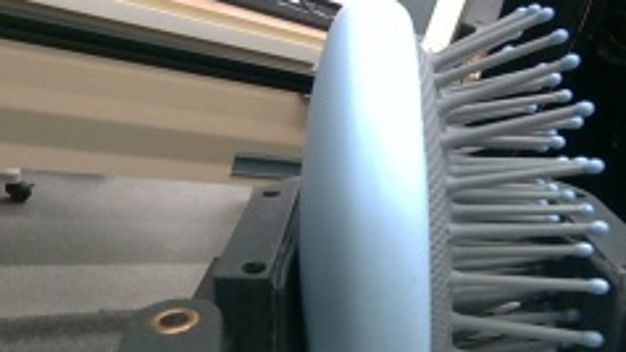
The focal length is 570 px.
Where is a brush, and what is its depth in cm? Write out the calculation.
Pixel: (448, 224)
Endpoints: (301, 252), (593, 252)
Apparent size = 593 - 301 = 292 px
Physical size ~ 4.3 cm
Depth = focal length * physical size / apparent size = 570 * 4.3 / 292 = 8.4 cm
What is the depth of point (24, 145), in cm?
119.2
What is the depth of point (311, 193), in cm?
8.1
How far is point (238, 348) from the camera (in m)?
0.08
